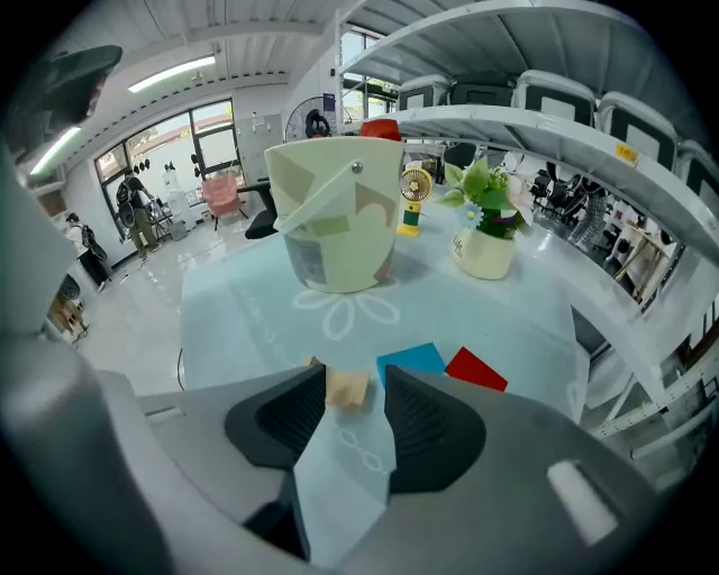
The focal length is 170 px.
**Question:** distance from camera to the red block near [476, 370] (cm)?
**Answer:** 13.6 cm

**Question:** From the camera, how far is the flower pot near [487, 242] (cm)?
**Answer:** 22.8 cm

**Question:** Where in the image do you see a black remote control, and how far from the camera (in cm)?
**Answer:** Not in this picture

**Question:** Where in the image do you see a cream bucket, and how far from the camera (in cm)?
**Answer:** [337, 215], 16.5 cm

